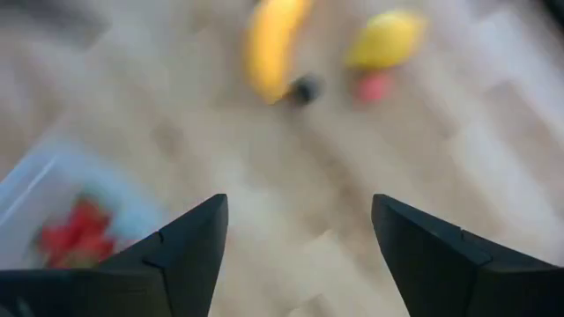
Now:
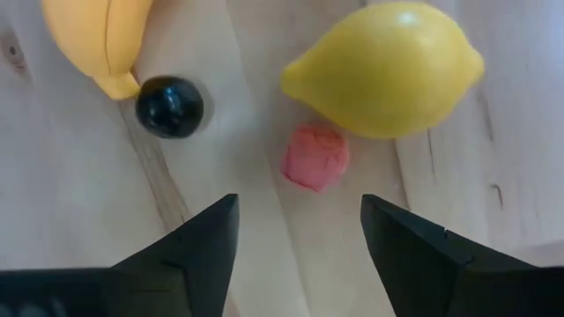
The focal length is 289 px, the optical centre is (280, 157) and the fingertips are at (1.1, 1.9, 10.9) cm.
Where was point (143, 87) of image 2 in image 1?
[294, 85]
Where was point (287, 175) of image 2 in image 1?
[363, 95]
